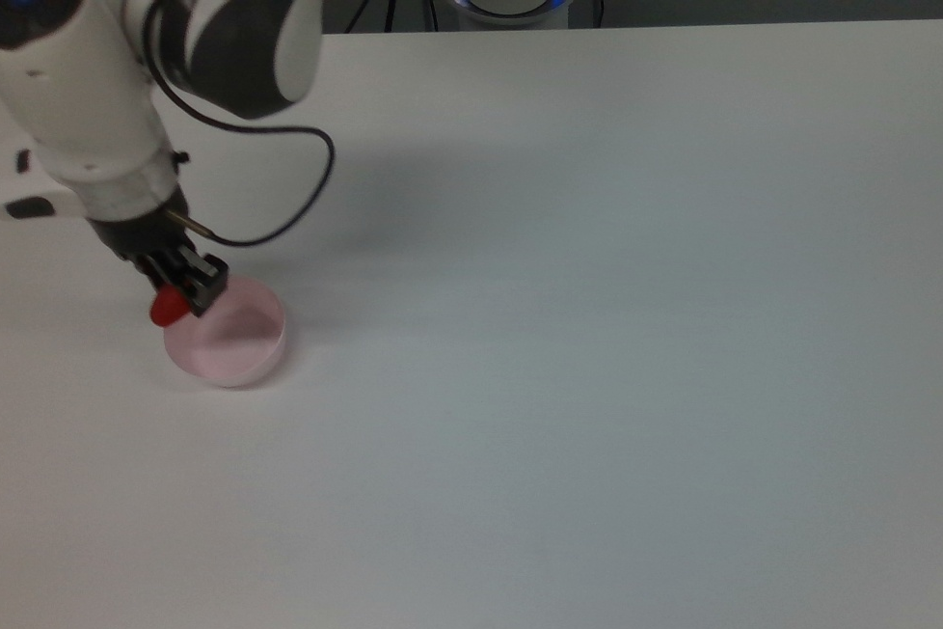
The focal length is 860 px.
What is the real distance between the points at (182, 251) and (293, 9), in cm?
24.7
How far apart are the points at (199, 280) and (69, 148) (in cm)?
16.9
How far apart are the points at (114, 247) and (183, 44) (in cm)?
20.1
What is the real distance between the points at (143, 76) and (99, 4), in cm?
9.2
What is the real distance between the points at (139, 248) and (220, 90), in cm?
17.6
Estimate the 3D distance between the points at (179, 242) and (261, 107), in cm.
17.1
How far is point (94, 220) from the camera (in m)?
0.66
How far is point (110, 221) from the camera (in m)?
0.66
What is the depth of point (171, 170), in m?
0.66
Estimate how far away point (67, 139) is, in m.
0.57
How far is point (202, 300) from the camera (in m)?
0.77
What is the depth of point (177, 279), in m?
0.76
